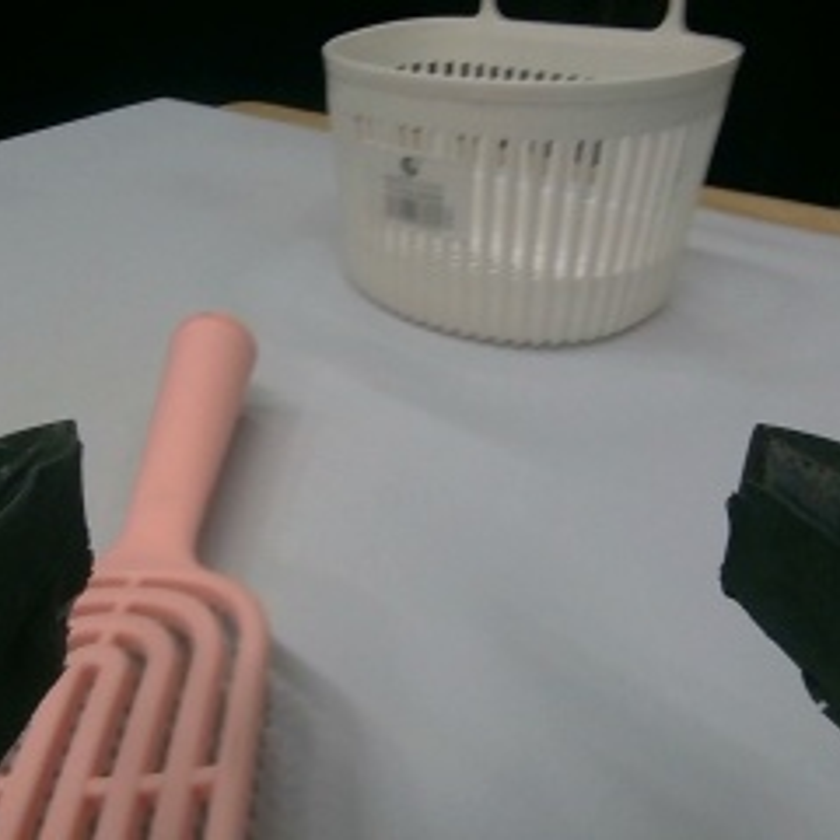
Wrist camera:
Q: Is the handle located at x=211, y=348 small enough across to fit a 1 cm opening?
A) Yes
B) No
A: B)
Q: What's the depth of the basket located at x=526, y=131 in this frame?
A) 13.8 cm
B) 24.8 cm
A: B)
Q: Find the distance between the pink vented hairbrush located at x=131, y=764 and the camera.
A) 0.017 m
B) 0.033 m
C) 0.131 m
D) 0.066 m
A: C)
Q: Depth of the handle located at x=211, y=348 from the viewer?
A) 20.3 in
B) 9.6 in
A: B)
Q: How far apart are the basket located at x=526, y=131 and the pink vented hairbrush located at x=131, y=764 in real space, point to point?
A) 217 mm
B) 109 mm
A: A)
